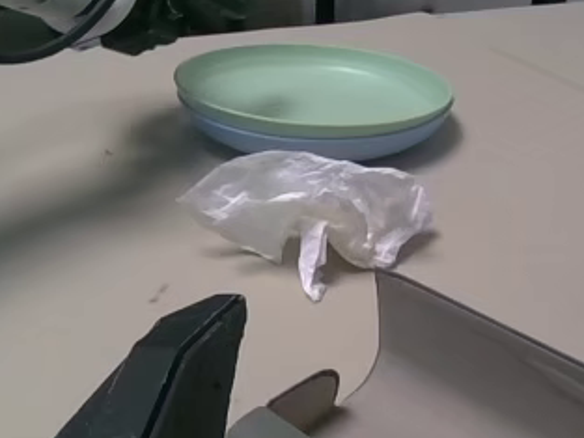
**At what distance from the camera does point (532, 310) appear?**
approximately 327 millimeters

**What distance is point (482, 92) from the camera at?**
approximately 584 millimeters

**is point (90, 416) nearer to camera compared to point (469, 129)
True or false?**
true

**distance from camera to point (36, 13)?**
approximately 376 millimeters

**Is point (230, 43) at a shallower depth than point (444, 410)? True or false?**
false

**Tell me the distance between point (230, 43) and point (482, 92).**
approximately 240 millimeters

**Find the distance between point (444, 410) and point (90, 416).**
approximately 198 millimeters

